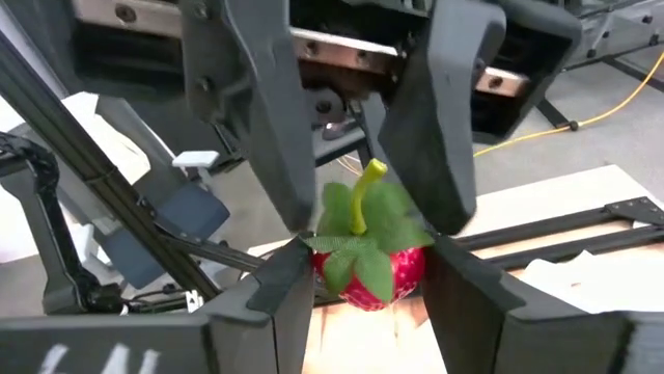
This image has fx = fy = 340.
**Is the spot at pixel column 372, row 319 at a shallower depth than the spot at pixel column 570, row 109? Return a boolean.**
True

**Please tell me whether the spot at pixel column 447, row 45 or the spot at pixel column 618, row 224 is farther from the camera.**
The spot at pixel column 618, row 224

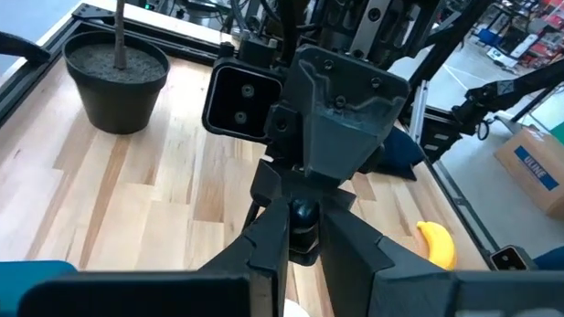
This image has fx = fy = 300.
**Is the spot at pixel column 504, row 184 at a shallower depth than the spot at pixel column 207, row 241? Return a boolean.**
False

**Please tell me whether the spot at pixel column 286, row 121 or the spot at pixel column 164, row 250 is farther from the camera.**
The spot at pixel column 164, row 250

